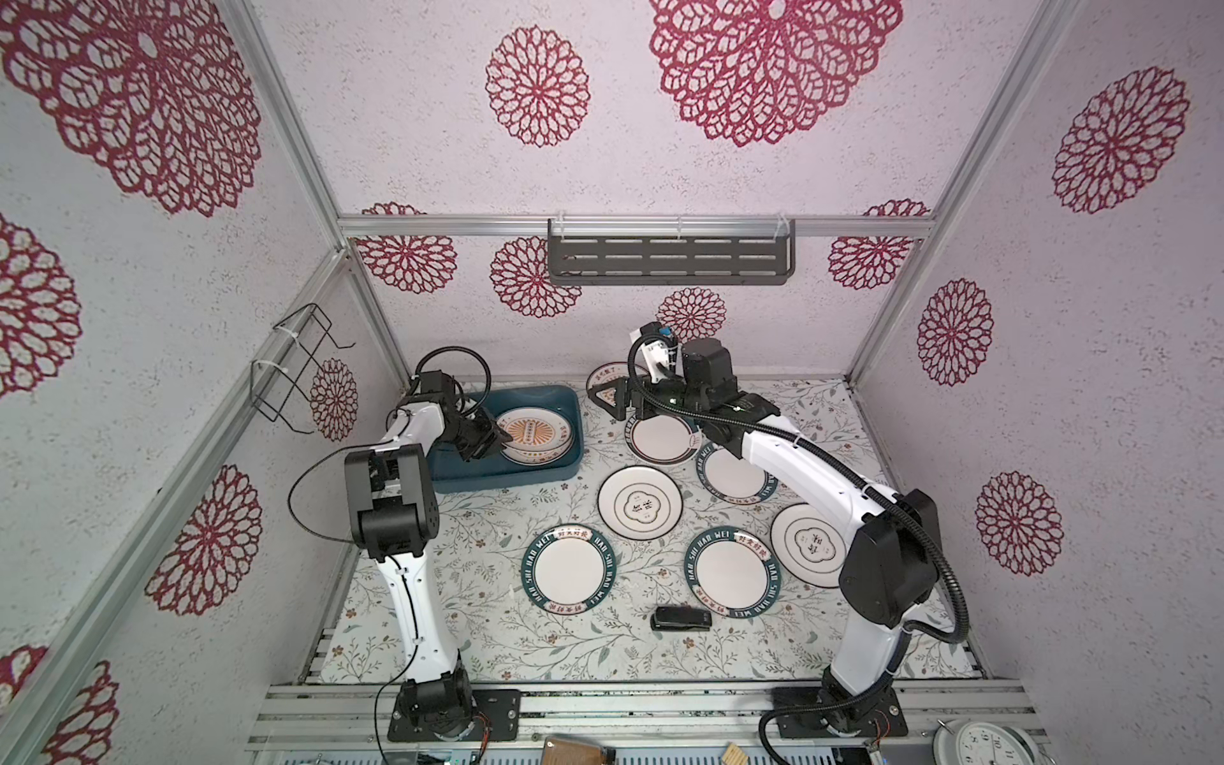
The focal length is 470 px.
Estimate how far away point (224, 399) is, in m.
0.69
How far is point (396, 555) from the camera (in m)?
0.60
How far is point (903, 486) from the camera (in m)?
1.09
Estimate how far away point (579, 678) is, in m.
0.79
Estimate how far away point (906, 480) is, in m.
1.10
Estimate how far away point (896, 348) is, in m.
1.14
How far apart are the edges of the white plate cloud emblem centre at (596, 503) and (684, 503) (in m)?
0.19
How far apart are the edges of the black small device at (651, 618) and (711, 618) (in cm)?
10.8
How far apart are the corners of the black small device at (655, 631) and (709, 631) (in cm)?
9.5
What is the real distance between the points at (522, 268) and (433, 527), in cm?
65.0
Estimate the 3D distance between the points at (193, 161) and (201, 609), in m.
0.61
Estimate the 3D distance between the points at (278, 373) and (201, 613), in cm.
36.0
